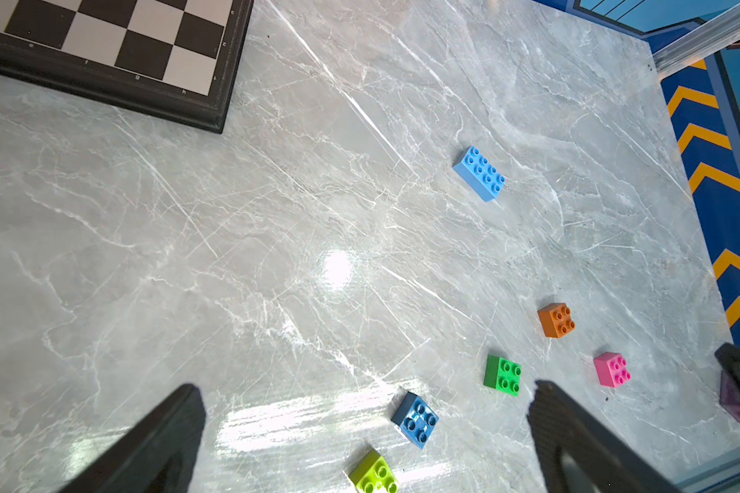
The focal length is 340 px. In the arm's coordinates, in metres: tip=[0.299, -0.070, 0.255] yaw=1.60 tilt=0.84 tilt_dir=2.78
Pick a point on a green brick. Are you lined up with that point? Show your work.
Green brick: at (375, 481)
Spot straight below the gripper: (263, 344)
Gap right in the image ≈ 0.102 m
Gap up in the image ≈ -0.108 m
Image right, in the arm's axes = (cos(yaw), sin(yaw)) = (cos(1.60), sin(1.60)) = (-0.029, 1.000)
Image up, in the arm's axes = (-sin(yaw), cos(yaw)) = (-1.000, -0.029)
Move = gap right × image right + gap up × image up = 0.102 × (-0.029, 1.000) + (-0.108) × (-1.000, -0.029) = (0.105, 0.105) m
New position = tip + move = (0.299, -0.070) + (0.105, 0.105) = (0.404, 0.035) m
Length of the move = √(0.105² + 0.105²) = 0.148 m
Lined up (within 0.02 m)? 0.148 ≥ 0.02, so no
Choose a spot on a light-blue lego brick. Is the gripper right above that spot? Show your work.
Light-blue lego brick: at (473, 166)
Spot straight below the gripper: (263, 344)
Gap right in the image ≈ 0.237 m
Gap up in the image ≈ 0.192 m
Image right, in the arm's axes = (cos(yaw), sin(yaw)) = (cos(1.60), sin(1.60)) = (-0.029, 1.000)
Image up, in the arm's axes = (-sin(yaw), cos(yaw)) = (-1.000, -0.029)
Move = gap right × image right + gap up × image up = 0.237 × (-0.029, 1.000) + 0.192 × (-1.000, -0.029) = (-0.199, 0.231) m
New position = tip + move = (0.299, -0.070) + (-0.199, 0.231) = (0.100, 0.161) m
Length of the move = √((-0.199)² + 0.231²) = 0.305 m
Lined up (within 0.02 m)? 0.305 ≥ 0.02, so no
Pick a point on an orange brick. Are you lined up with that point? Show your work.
Orange brick: at (555, 315)
Spot straight below the gripper: (263, 344)
Gap right in the image ≈ 0.344 m
Gap up in the image ≈ 0.023 m
Image right, in the arm's axes = (cos(yaw), sin(yaw)) = (cos(1.60), sin(1.60)) = (-0.029, 1.000)
Image up, in the arm's axes = (-sin(yaw), cos(yaw)) = (-1.000, -0.029)
Move = gap right × image right + gap up × image up = 0.344 × (-0.029, 1.000) + 0.023 × (-1.000, -0.029) = (-0.033, 0.343) m
New position = tip + move = (0.299, -0.070) + (-0.033, 0.343) = (0.266, 0.273) m
Length of the move = √((-0.033)² + 0.343²) = 0.345 m
Lined up (within 0.02 m)? 0.345 ≥ 0.02, so no
